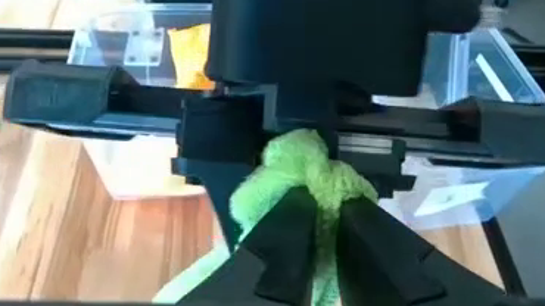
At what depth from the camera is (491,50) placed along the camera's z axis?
556 millimetres

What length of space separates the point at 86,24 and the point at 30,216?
0.717 feet

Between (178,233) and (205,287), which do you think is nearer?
(205,287)

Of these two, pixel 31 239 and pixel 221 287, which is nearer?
pixel 221 287

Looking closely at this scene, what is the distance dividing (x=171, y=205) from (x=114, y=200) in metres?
0.065

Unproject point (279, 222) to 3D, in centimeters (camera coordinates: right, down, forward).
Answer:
(0.1, 1.2, 8.4)

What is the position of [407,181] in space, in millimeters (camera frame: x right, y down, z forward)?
(43, 9, 152)

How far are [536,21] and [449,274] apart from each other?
278.6cm

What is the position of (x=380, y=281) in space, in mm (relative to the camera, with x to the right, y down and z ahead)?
(16, 19, 71)

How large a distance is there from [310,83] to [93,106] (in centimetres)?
7.0

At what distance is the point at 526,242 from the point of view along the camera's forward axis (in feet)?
5.188

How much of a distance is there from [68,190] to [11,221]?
0.065m

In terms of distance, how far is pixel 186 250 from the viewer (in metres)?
0.520

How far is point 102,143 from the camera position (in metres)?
0.459

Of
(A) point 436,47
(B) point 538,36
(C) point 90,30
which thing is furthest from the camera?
(B) point 538,36

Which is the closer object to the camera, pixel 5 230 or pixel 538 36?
pixel 5 230

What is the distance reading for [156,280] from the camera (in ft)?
1.631

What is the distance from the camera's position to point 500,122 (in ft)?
0.486

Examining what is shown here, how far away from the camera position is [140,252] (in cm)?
51.5

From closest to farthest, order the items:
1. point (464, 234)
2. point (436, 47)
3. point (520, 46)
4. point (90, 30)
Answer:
point (90, 30) → point (464, 234) → point (436, 47) → point (520, 46)

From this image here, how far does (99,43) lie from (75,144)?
0.136 m

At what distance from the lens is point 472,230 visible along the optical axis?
21.98 inches

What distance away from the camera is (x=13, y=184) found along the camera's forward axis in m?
0.551
